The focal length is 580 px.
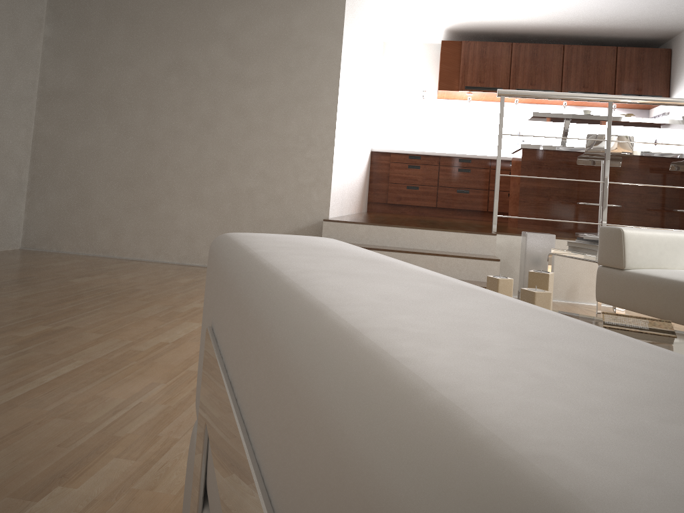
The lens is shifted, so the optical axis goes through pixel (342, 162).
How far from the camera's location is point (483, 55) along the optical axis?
23.9 feet

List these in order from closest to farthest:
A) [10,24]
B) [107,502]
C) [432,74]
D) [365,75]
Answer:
[107,502]
[10,24]
[365,75]
[432,74]

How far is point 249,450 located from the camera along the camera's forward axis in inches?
11.1

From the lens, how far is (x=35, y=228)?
4728mm

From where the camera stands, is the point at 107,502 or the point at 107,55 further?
the point at 107,55

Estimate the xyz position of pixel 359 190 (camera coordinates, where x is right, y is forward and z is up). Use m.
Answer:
(0.19, 6.38, -0.30)

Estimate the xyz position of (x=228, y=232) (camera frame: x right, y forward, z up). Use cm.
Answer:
(-87, 451, -53)

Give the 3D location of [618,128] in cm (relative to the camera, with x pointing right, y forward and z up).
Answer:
(358, 759, 45)

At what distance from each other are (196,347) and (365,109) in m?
4.43

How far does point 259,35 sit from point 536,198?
2921 millimetres

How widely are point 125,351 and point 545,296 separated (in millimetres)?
1483

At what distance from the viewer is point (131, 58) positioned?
185 inches

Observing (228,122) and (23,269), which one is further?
(228,122)

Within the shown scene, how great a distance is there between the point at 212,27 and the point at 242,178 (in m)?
1.22

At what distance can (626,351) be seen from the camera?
0.22m

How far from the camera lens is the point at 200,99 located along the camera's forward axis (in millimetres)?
4606

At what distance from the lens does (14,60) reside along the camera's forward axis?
452cm

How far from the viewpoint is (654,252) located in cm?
290

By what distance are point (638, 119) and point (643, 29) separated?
6.90 feet

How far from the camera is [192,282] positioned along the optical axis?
12.3 feet

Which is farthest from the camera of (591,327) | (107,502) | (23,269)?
(23,269)

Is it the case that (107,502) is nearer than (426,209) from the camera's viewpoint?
Yes

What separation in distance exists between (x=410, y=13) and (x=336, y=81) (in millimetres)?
2734
